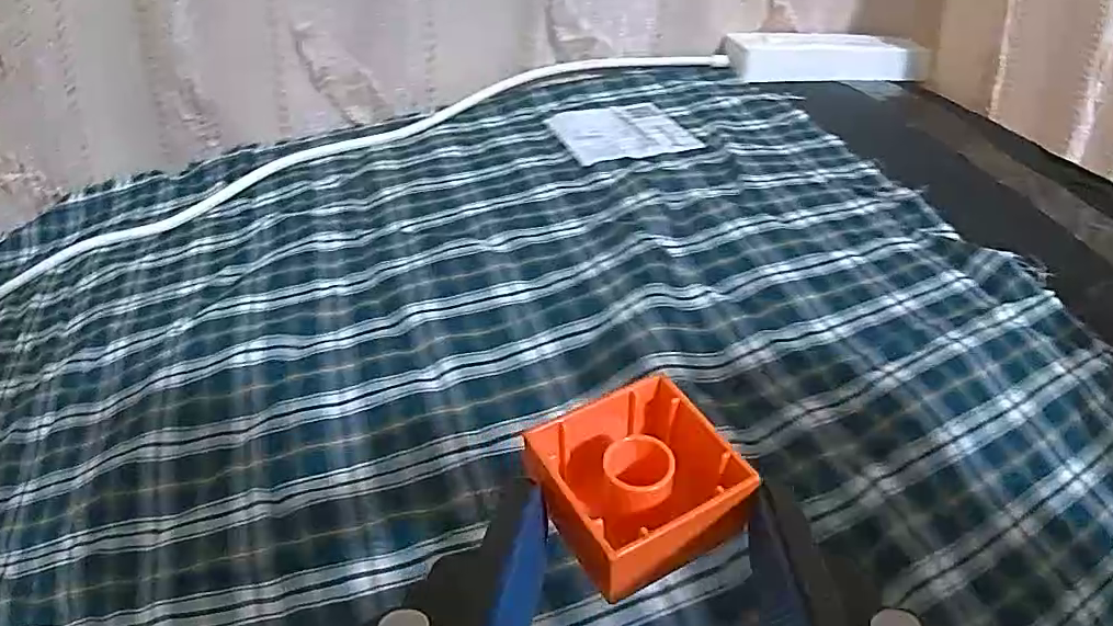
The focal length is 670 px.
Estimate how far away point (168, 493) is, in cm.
19.1
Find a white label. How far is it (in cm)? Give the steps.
Location: (622, 135)
Edge pixels: (560, 140), (684, 128)
Size in the image = √((684 − 560)² + (140 − 128)²) = 125 px
Real size ≈ 7.9 cm
Depth = focal length × real size ÷ size in the image = 670 × 7.9 ÷ 125 = 42.3 cm
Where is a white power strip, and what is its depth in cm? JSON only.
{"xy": [825, 58], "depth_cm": 49.5}
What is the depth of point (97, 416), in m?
0.21
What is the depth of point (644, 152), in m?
0.39
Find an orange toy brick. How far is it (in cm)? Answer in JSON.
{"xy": [638, 482], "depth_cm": 12.1}
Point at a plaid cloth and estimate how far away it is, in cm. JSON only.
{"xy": [216, 447], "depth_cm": 20.9}
